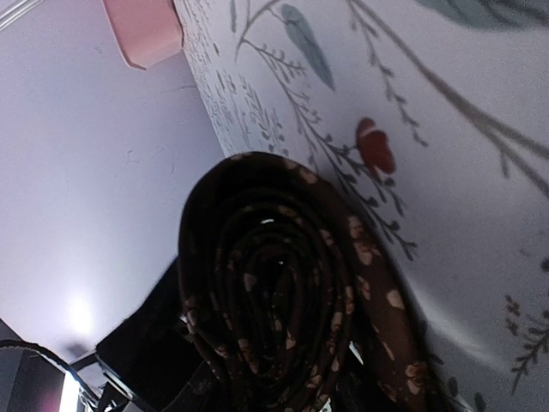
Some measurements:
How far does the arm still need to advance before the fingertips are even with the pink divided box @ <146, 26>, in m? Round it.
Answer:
0.30 m
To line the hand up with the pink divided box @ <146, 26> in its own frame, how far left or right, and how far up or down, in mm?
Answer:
162 mm left; 163 mm up
